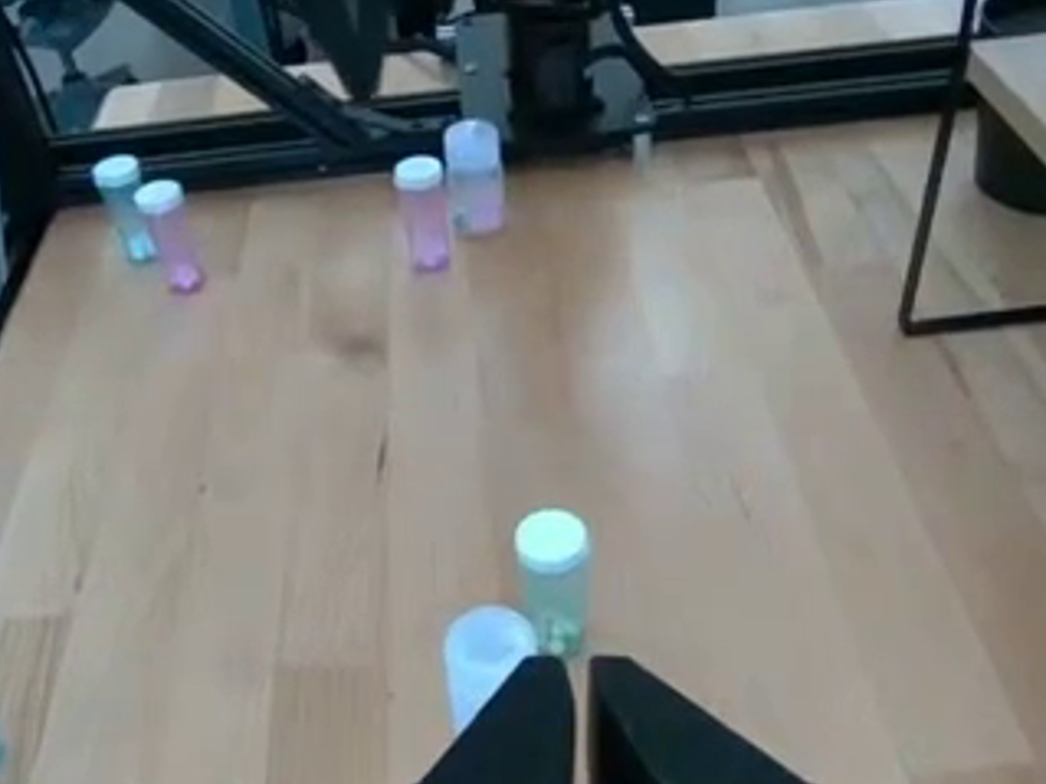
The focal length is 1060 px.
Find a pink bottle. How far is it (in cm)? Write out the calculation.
Position in the image: (159, 198)
Edge pixels: (152, 182), (196, 288)
Size in pixels = sqrt((196 - 152)^2 + (288 - 182)^2) = 115 px
True size ≈ 6.8 cm
Depth = focal length * true size / size in pixels = 1060 * 6.8 / 115 = 62.7 cm
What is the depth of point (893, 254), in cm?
60.7
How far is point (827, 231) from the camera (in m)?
0.629
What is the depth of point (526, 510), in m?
0.493
